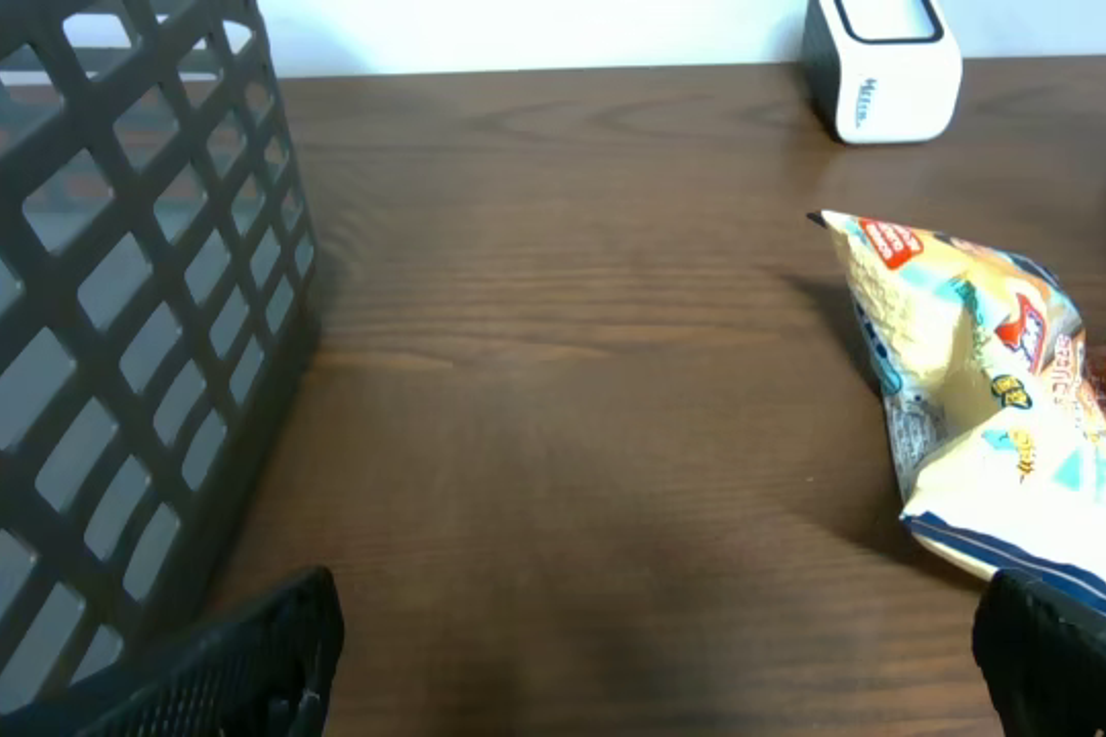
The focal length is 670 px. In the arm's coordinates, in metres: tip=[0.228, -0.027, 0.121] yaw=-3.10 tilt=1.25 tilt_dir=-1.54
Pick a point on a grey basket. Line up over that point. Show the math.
Grey basket: pixel (179, 392)
Spot straight below the gripper: below the image
Error right in the image: about -0.142 m
Error up in the image: about 0.095 m
Image right, in the arm's axes = (cos(yaw), sin(yaw)) = (cos(-3.10), sin(-3.10)) = (-0.999, -0.042)
Image up, in the arm's axes = (-sin(yaw), cos(yaw)) = (0.042, -0.999)
Move = error right * image right + error up * image up = -0.142 * (-0.999, -0.042) + 0.095 * (0.042, -0.999) = (0.146, -0.089) m
New position = tip + move = (0.228, -0.027) + (0.146, -0.089) = (0.374, -0.116) m
Distance to move = sqrt(0.146^2 + (-0.089)^2) = 0.171 m
Lined up to begin with (within 0.02 m)? 0.171 >= 0.02, so no
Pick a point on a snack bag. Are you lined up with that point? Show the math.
Snack bag: pixel (1025, 502)
Spot straight below the gripper: below the image
Error right in the image: about 0.106 m
Error up in the image: about 0.061 m
Image right, in the arm's axes = (cos(yaw), sin(yaw)) = (cos(-3.10), sin(-3.10)) = (-0.999, -0.042)
Image up, in the arm's axes = (-sin(yaw), cos(yaw)) = (0.042, -0.999)
Move = error right * image right + error up * image up = 0.106 * (-0.999, -0.042) + 0.061 * (0.042, -0.999) = (-0.103, -0.065) m
New position = tip + move = (0.228, -0.027) + (-0.103, -0.065) = (0.125, -0.092) m
Distance to move = sqrt((-0.103)^2 + (-0.065)^2) = 0.122 m
Lined up (within 0.02 m)? 0.122 >= 0.02, so no
